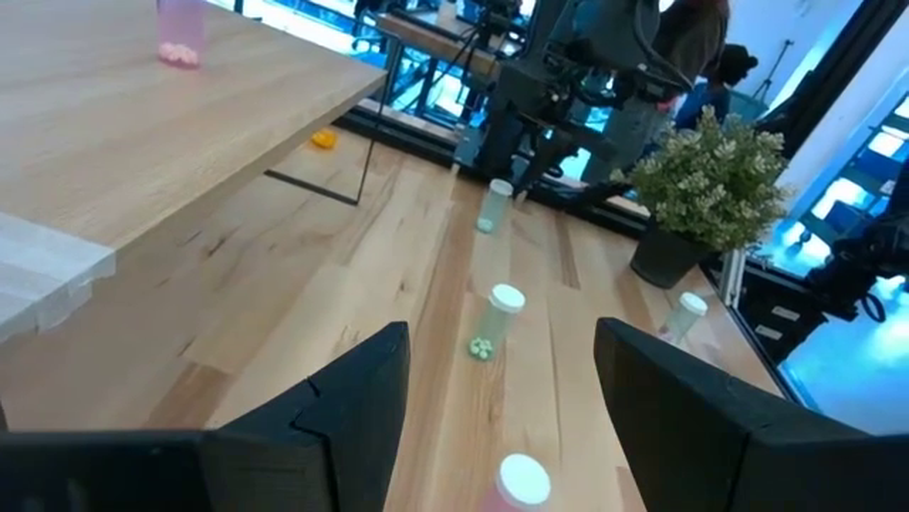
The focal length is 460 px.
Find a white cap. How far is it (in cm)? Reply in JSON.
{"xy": [506, 297], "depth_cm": 35.2}
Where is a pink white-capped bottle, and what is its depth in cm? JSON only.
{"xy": [185, 59], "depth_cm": 26.7}
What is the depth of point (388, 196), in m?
0.558
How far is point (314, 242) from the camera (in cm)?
42.9
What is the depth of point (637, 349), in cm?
8.7
